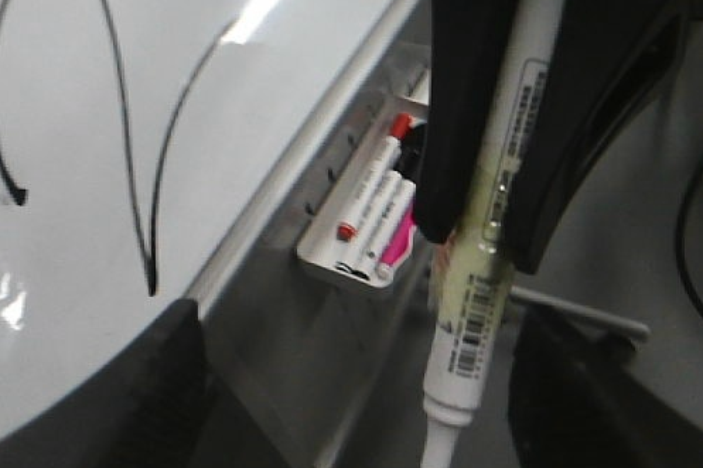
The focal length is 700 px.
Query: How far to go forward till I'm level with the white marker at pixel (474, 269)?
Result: 44 mm
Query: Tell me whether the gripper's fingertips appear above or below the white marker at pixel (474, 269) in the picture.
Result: below
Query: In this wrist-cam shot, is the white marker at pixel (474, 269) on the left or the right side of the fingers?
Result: right
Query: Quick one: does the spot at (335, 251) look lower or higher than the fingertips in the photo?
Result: higher
